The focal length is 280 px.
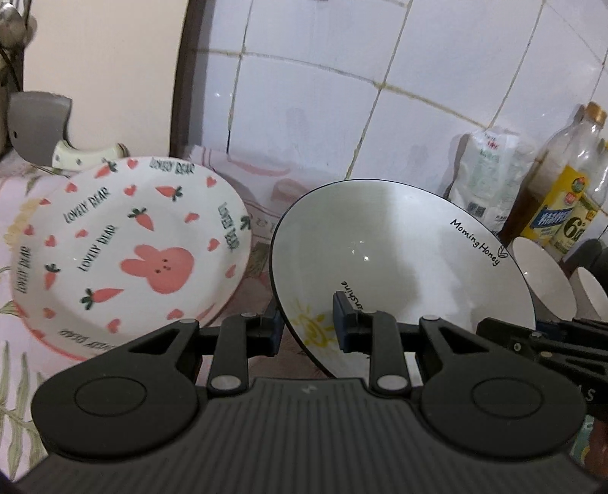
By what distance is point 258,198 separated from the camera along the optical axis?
0.281m

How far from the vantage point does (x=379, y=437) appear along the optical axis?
0.141 feet

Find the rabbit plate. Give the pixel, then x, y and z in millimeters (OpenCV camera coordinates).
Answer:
[129,250], at (-140, 13, 194)

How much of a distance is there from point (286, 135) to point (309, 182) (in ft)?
0.202

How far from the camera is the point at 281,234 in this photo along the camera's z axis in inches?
6.59

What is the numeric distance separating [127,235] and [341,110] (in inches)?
9.79

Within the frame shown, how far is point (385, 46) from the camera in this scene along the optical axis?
9.26 inches

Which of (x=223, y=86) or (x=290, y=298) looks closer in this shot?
(x=290, y=298)

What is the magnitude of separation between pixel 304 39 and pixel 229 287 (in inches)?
9.58

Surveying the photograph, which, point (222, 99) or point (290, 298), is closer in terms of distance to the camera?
point (290, 298)

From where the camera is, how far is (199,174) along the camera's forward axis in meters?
0.243

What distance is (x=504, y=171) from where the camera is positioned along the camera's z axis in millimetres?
281

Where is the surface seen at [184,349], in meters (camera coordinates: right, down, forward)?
(-0.037, 0.035, 0.075)

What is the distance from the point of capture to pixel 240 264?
0.603 feet

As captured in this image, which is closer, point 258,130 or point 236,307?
point 236,307

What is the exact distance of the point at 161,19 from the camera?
182 mm

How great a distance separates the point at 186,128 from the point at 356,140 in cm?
20.4

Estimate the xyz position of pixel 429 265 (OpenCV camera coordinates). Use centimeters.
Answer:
(9.8, 2.5, 20.9)
